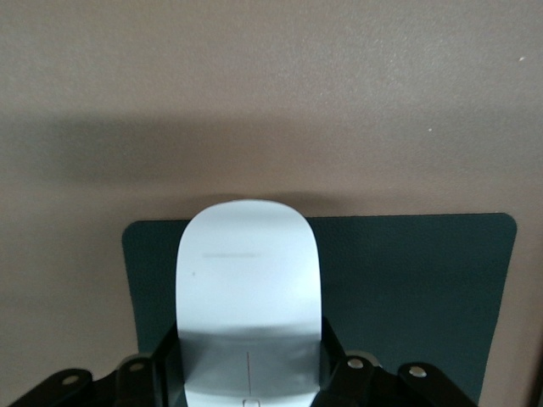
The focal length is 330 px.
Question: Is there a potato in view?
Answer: no

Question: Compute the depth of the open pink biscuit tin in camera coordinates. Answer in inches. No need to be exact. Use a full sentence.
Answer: The camera can't see the open pink biscuit tin from here.

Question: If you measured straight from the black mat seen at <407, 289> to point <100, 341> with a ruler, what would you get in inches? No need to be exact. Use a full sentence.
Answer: distance from the black mat seen at <407, 289> to point <100, 341> is roughly 7 inches

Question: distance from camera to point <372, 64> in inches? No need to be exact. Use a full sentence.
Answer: From the lens, point <372, 64> is about 6 inches away.

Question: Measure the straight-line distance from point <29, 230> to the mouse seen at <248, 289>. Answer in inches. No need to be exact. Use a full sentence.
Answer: Point <29, 230> and the mouse seen at <248, 289> sit about 5 inches from each other.

